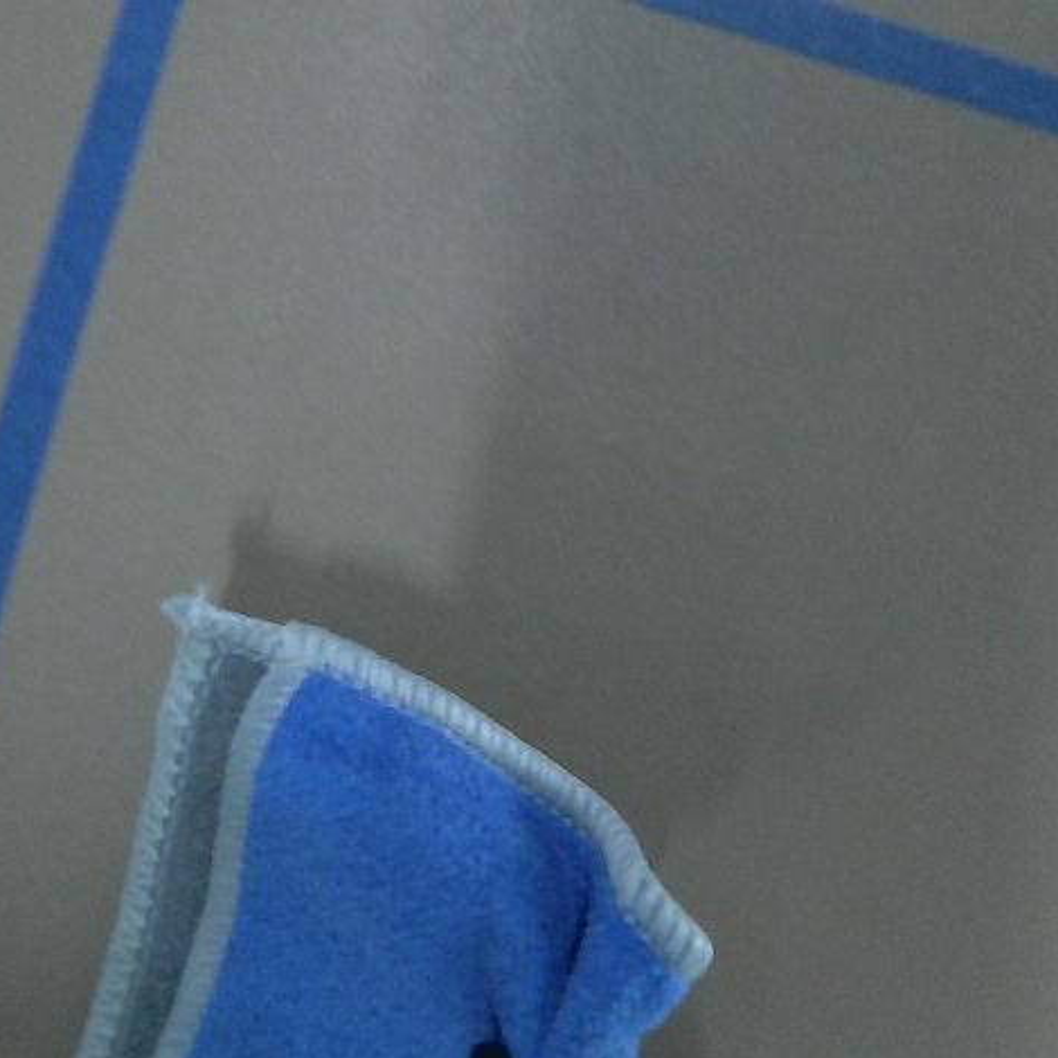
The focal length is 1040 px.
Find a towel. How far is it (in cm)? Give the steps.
Position in the image: (374, 890)
Edge pixels: (137, 838), (711, 952)
Apparent size = sqrt((711 - 137)**2 + (952 - 838)**2) = 585 px
Real size ~ 9.5 cm
Depth = focal length * real size / apparent size = 1040 * 9.5 / 585 = 16.9 cm
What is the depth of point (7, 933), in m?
0.179
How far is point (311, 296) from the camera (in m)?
0.182
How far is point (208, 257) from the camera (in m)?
0.182
